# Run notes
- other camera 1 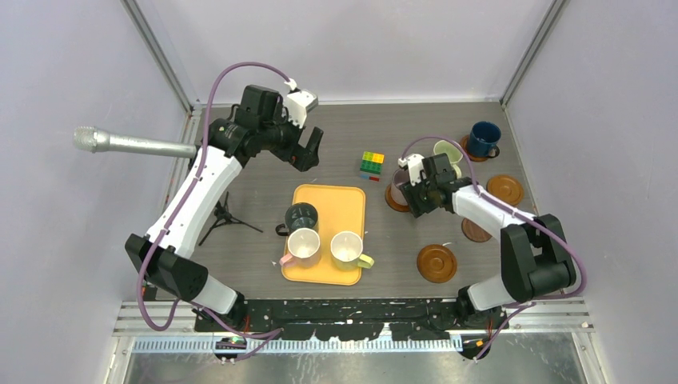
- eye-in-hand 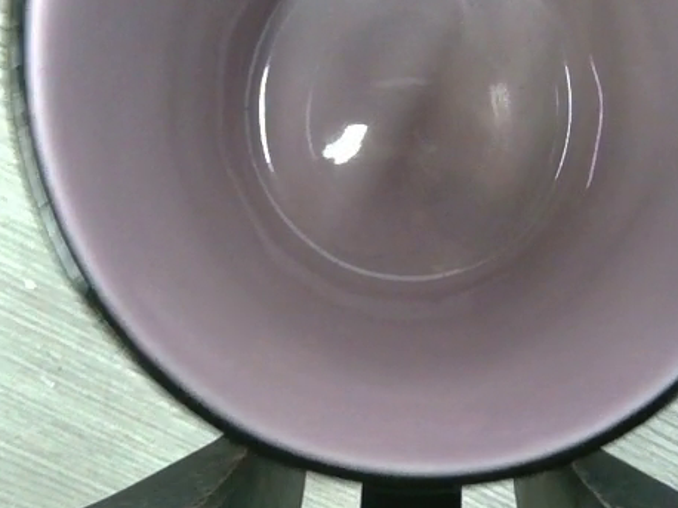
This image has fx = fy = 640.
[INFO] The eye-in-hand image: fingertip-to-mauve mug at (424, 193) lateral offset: right 4 millimeters
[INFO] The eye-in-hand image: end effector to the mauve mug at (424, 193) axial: 39 millimeters
